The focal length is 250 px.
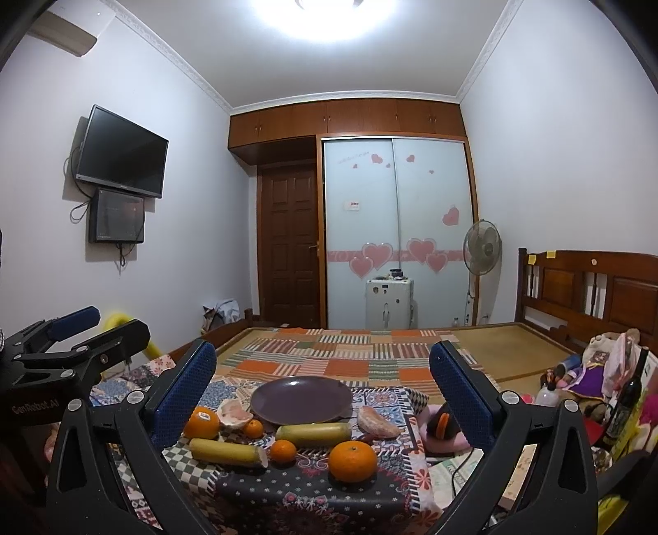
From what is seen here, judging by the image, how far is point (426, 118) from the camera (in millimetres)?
2104

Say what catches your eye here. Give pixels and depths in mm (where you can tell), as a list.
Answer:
- earmuff (442, 428): 439 mm
- empty purple plate (301, 400): 457 mm
- bottle (625, 405)

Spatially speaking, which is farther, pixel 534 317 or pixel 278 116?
pixel 278 116

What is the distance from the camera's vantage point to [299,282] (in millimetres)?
3067

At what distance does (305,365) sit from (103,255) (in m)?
1.26

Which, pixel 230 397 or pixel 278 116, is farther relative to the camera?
pixel 278 116

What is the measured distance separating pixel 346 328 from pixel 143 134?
2.34 metres

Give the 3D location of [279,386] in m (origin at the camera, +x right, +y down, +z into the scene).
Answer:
(-0.090, 0.241, 0.503)

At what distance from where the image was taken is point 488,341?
3.732 feet

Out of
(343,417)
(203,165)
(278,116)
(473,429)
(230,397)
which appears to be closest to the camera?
(473,429)

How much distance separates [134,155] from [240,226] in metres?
1.79

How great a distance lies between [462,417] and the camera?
2.94 inches

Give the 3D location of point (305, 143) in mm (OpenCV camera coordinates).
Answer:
(-171, -1399, 2491)

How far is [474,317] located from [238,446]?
2.33 m

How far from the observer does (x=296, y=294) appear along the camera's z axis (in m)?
3.08

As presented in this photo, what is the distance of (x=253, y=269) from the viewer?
3.17m

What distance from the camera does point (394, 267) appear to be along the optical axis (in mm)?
2300

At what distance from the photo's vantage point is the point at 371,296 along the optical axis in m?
2.00
